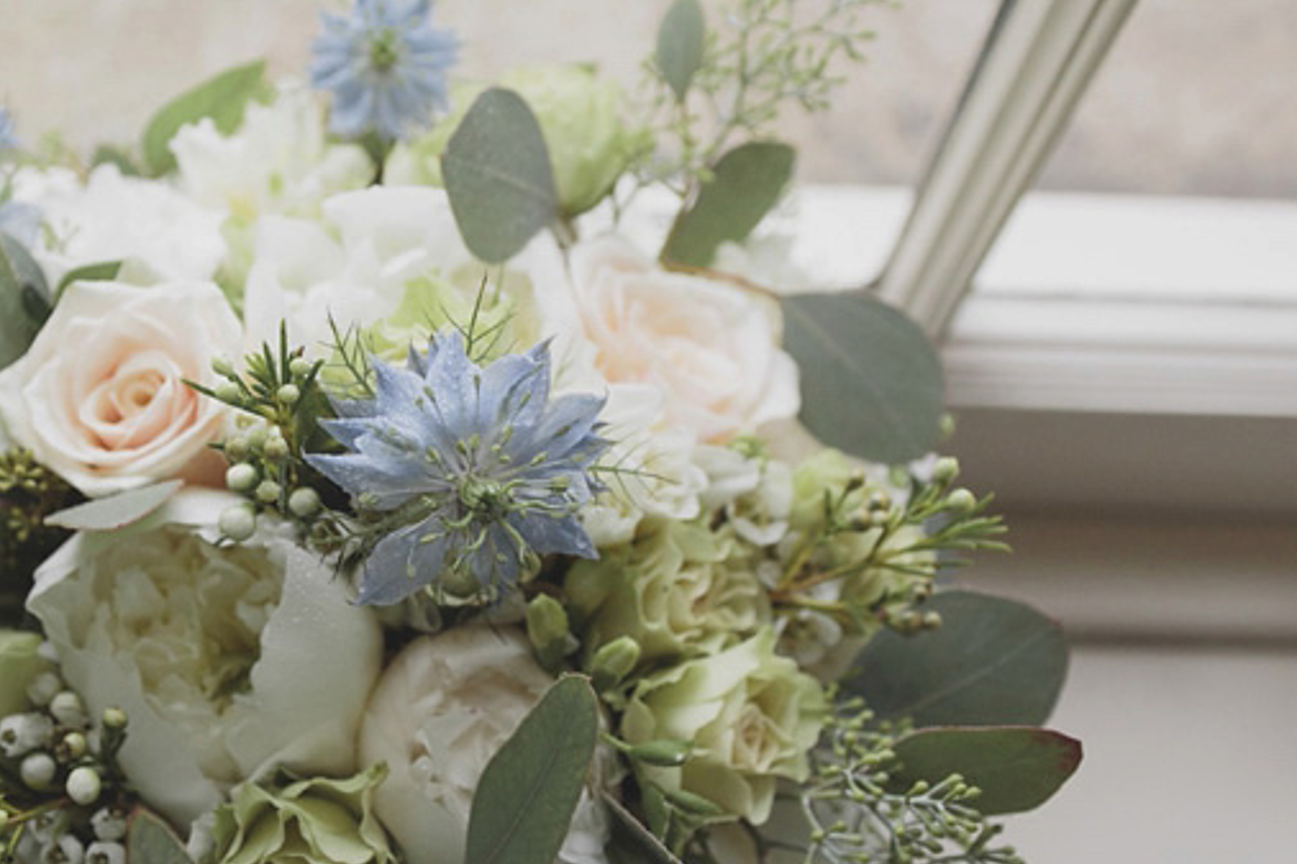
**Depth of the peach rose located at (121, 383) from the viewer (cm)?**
about 39.1 cm

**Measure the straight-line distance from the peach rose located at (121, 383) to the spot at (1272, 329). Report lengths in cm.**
about 39.2 cm

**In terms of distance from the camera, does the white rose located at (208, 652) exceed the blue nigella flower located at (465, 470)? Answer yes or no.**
yes

